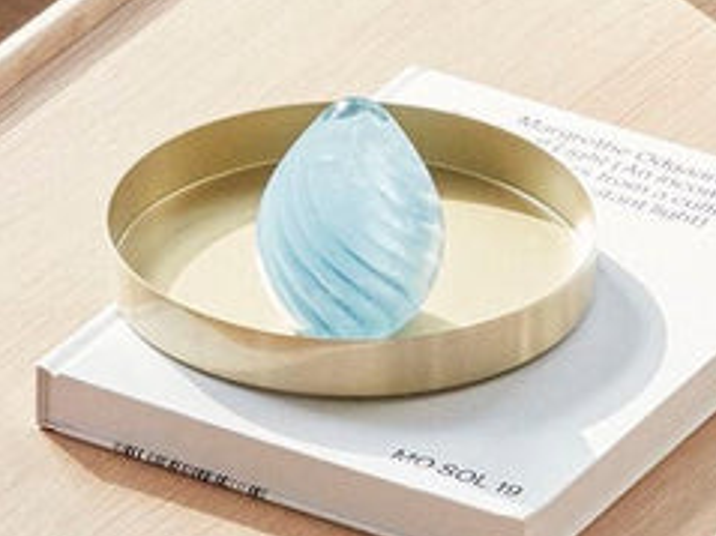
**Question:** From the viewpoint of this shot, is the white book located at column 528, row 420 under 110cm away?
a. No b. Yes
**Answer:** a

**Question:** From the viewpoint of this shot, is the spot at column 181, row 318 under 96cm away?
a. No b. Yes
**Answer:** a

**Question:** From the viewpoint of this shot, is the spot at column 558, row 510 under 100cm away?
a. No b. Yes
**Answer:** a

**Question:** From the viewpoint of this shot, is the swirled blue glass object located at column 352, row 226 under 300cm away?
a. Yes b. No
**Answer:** a

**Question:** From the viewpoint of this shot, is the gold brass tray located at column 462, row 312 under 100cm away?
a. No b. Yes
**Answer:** a

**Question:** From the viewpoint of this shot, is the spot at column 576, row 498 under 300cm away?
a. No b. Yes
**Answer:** b

